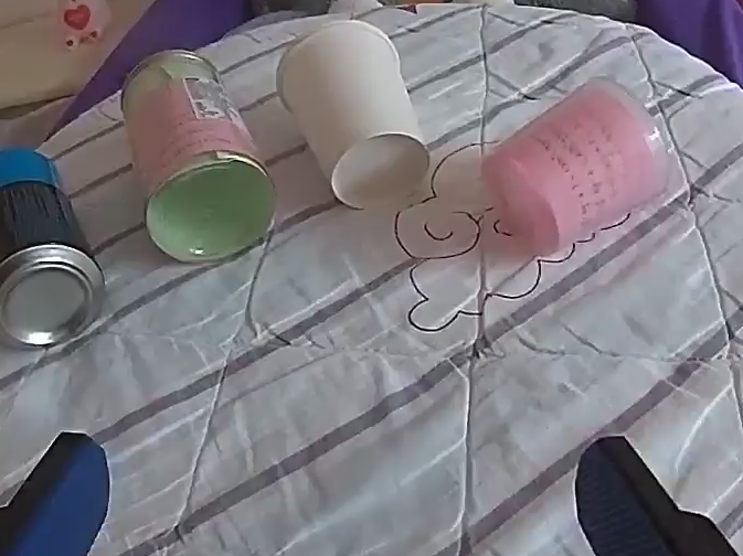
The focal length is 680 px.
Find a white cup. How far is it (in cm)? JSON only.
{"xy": [352, 117], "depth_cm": 33.8}
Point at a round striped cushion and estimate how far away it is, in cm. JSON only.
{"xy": [407, 393], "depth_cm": 27.5}
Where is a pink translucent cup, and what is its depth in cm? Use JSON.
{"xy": [573, 161], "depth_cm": 27.9}
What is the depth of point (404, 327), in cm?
29.9
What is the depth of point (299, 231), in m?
0.360
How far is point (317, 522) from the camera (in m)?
0.241
